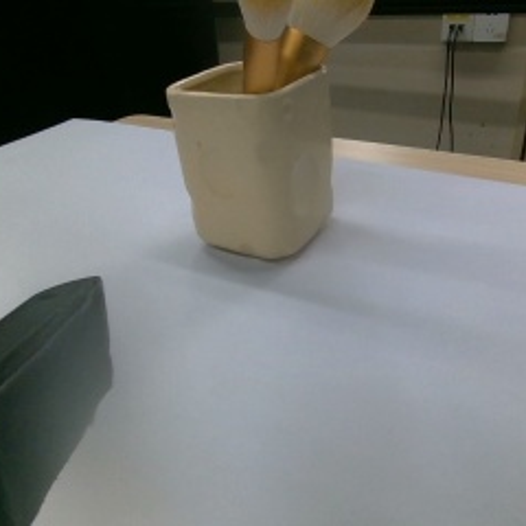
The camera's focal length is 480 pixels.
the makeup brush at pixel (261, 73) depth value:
24.6cm.
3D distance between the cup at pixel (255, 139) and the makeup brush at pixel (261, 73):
3.4cm.
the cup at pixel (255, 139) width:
9.6cm.
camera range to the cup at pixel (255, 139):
26.0cm.
